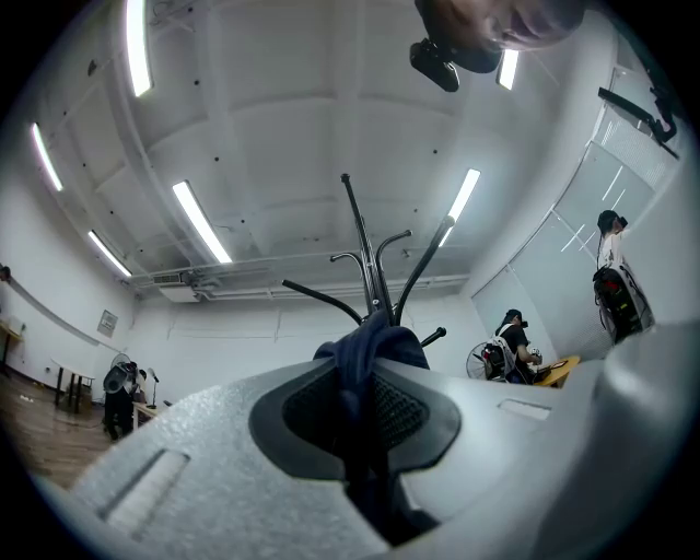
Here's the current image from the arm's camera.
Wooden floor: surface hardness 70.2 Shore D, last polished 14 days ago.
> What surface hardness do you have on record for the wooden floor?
The wooden floor's recorded surface hardness is 70.2 Shore D.
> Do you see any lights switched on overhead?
Yes, several are on.
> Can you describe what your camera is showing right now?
A fisheye view of a white room shows a black metal stand with curved hooks, people wearing headgear and backpack-like gear, and part of a face at the top.
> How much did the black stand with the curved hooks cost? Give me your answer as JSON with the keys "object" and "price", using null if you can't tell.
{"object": "black stand with curved hooks", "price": null}
> whats closer to the camera pixel (467, 241) or pixel (389, 187)
The nearer one is pixel (389, 187).
> Give me the depth of the ceiling @ (273, 131). No need to be exact.
The camera is 5 feet from the ceiling @ (273, 131).
> Distance from pixel (256, 247) to the ceiling @ (273, 131)? No need to be exact.
Somewhere around 7 feet.
